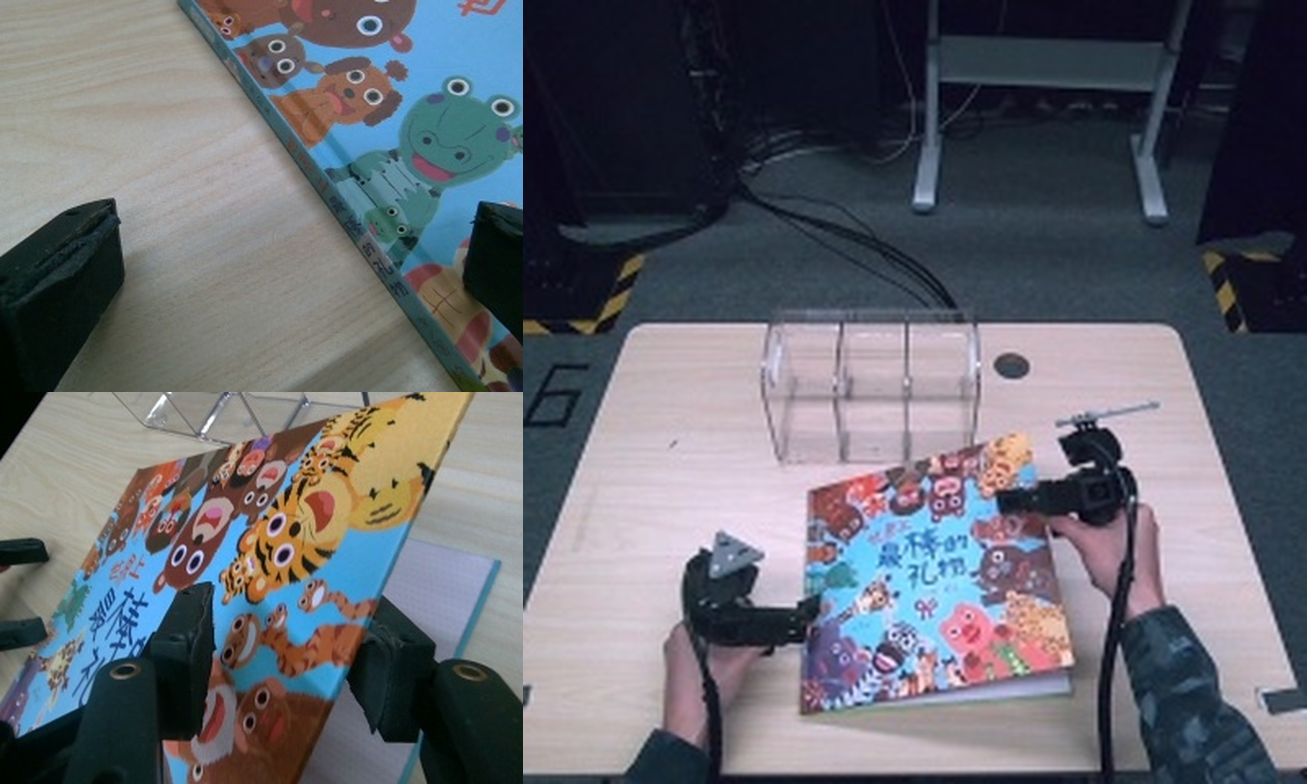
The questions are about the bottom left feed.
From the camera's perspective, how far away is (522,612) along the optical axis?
0.158 meters

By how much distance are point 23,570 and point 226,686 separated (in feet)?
1.103

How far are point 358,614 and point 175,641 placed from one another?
3.7cm

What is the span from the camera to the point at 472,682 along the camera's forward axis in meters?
0.066

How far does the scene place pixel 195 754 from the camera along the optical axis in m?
0.091

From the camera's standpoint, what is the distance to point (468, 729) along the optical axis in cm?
5.6

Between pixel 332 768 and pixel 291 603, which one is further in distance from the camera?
pixel 332 768

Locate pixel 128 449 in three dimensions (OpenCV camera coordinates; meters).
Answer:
(-0.126, -0.131, 0.331)

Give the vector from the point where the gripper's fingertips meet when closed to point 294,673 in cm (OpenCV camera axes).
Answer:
(0.3, 1.2, -3.4)

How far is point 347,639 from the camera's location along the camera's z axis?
73 mm

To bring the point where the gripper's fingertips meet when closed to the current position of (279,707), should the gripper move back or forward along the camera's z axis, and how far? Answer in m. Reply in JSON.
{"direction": "back", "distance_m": 0.035}

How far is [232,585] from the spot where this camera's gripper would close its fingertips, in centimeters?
1.6

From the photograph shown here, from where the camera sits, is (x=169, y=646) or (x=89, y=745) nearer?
(x=89, y=745)

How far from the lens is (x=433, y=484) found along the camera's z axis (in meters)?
0.194

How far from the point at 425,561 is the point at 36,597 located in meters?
0.318

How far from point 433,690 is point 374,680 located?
12 mm

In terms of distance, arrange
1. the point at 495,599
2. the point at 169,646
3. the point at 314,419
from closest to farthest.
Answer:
the point at 169,646 < the point at 495,599 < the point at 314,419

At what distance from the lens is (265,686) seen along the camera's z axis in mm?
83

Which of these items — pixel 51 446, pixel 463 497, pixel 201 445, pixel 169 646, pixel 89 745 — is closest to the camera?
pixel 89 745

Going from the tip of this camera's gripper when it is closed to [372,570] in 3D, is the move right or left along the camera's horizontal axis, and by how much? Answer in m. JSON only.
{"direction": "right", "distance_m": 0.019}

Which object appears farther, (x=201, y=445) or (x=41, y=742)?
(x=201, y=445)

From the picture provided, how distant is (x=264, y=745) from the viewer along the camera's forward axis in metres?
0.076

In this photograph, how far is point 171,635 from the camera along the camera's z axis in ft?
0.236

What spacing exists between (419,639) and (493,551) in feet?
0.429

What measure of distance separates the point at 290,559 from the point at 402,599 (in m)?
0.107

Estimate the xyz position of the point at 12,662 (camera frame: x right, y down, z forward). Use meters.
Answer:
(-0.214, 0.064, 0.295)

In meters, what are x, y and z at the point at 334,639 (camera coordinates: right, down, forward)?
(0.015, 0.011, 0.075)
